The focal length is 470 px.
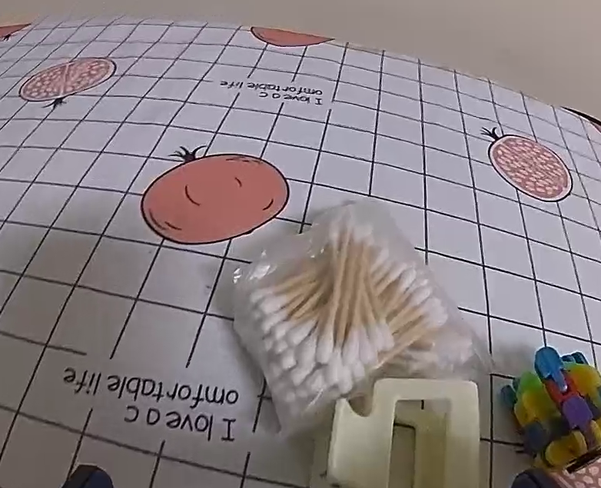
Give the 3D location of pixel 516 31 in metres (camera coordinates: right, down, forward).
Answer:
(0.199, -0.212, 0.385)

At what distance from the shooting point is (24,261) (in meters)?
0.189

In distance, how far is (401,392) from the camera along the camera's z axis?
13.9 centimetres

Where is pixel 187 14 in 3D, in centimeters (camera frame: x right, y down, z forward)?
(-11.2, -23.9, 43.4)

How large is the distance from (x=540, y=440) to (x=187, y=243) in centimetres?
16.2

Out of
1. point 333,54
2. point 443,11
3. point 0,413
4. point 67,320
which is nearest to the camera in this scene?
point 0,413

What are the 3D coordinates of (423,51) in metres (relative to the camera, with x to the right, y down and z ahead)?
(0.116, -0.192, 0.425)

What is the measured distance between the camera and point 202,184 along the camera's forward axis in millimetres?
230

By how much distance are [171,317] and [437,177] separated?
16.3cm

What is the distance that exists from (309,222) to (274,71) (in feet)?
0.495

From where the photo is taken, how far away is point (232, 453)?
0.472 ft

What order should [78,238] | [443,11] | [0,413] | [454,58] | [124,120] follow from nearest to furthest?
[0,413], [78,238], [124,120], [443,11], [454,58]

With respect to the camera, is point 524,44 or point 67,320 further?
point 524,44

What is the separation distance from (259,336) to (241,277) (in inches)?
0.98

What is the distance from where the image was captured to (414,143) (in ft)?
0.902

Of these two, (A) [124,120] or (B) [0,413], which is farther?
(A) [124,120]

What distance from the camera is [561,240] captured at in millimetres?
237

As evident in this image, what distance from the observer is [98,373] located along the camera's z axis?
15.8 cm

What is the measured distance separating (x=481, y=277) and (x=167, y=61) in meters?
0.259

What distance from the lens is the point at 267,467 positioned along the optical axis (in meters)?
0.142

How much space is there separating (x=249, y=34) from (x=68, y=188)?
0.682 feet

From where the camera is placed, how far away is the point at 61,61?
0.320 metres

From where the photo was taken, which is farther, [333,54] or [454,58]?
[454,58]
